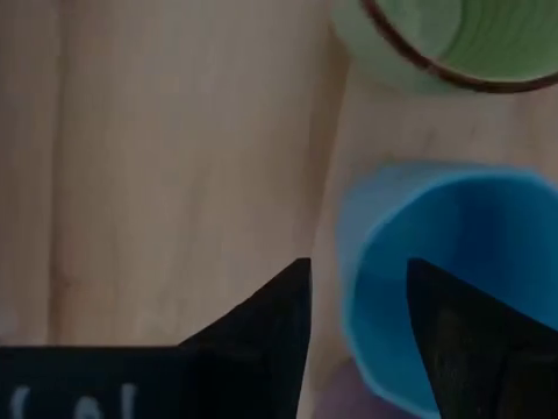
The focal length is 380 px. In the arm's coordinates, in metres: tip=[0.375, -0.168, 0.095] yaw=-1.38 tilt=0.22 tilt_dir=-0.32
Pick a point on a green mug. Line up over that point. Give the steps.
Green mug: pixel (448, 34)
Going straight down, the gripper lands at: (330, 220)
Gap right in the picture: about 0.056 m
Gap up in the picture: about 0.092 m
Picture right, in the arm's axes = (cos(yaw), sin(yaw)) = (cos(-1.38), sin(-1.38)) = (0.190, -0.982)
Picture up, in the arm's axes = (-sin(yaw), cos(yaw)) = (0.982, 0.190)
Move = gap right * picture right + gap up * picture up = 0.056 * (0.190, -0.982) + 0.092 * (0.982, 0.190) = (0.101, -0.038) m
New position = tip + move = (0.375, -0.168) + (0.101, -0.038) = (0.476, -0.206) m
Distance to move = sqrt(0.101^2 + (-0.038)^2) = 0.108 m
Already lined up (within 0.02 m)? 0.108 >= 0.02, so no
